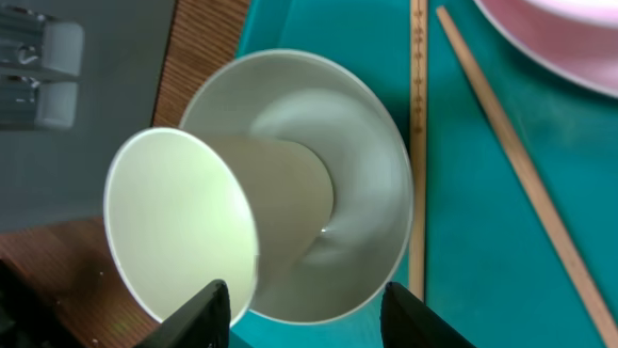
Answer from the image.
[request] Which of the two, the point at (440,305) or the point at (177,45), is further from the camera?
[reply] point at (177,45)
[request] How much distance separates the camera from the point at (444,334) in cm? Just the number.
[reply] 6.5
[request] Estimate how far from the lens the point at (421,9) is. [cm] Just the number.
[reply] 15.7
